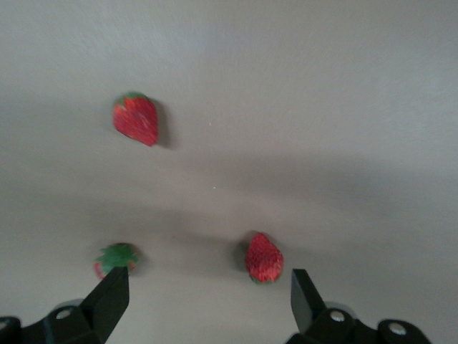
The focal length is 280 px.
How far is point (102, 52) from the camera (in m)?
0.20
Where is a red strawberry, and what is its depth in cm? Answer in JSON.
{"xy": [134, 111], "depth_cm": 19.0}
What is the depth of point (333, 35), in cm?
19.9
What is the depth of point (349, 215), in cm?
23.6
